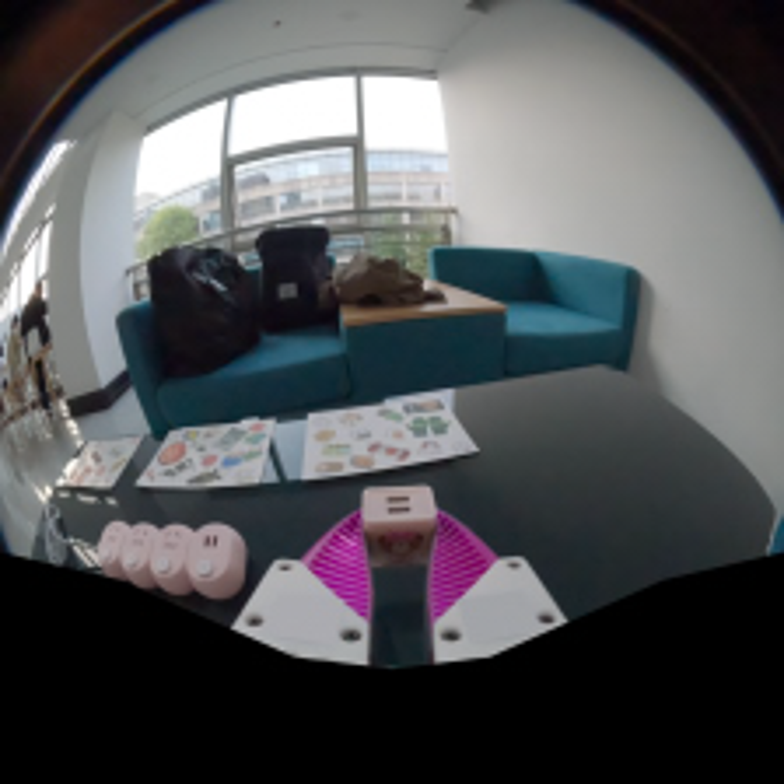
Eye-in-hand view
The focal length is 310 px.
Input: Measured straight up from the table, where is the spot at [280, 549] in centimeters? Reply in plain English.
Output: It's 0.0 cm up.
